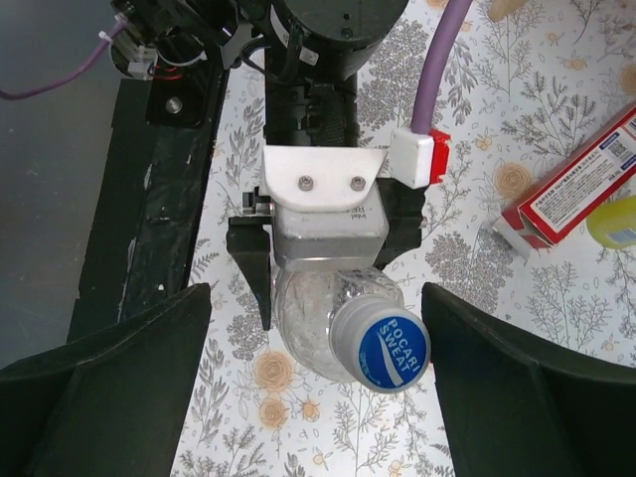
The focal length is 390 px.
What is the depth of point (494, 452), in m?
0.09
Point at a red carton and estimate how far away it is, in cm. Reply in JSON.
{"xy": [574, 188], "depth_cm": 37.3}
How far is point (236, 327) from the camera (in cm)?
41.6
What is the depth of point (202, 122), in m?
0.46
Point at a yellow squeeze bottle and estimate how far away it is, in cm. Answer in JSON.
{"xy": [612, 221], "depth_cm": 36.8}
